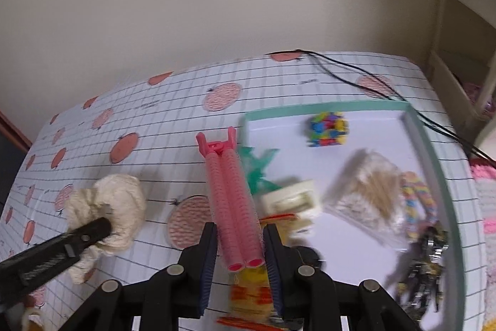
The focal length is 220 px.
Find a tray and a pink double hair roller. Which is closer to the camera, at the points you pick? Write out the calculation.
Tray: at (386, 127), depth: about 24.3 cm
Pink double hair roller: at (234, 215), depth: about 12.6 cm
Comparison: 12.6 < 24.3
Answer: pink double hair roller
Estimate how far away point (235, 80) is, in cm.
36.8
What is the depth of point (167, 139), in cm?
33.0
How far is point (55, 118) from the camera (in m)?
0.565
